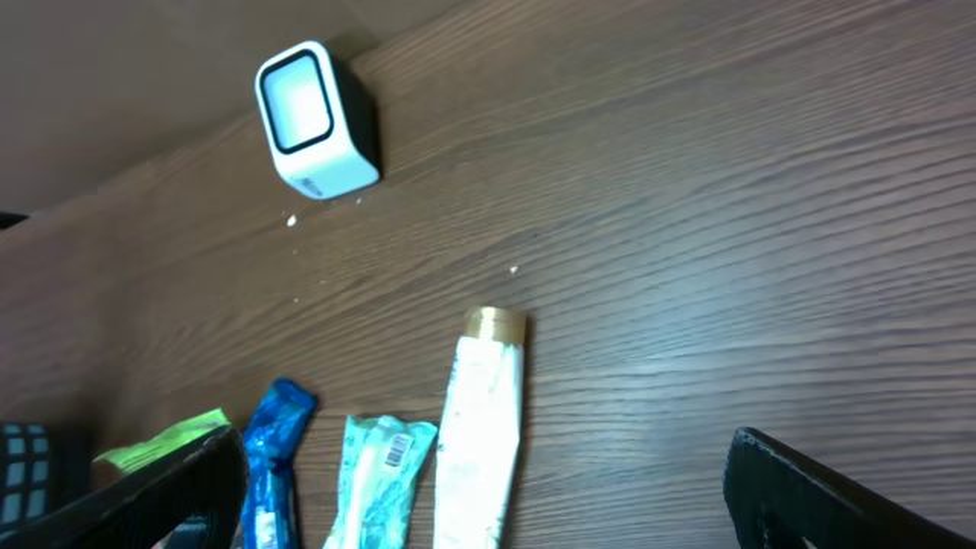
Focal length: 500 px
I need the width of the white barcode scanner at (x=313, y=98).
I'd put it at 10 centimetres.
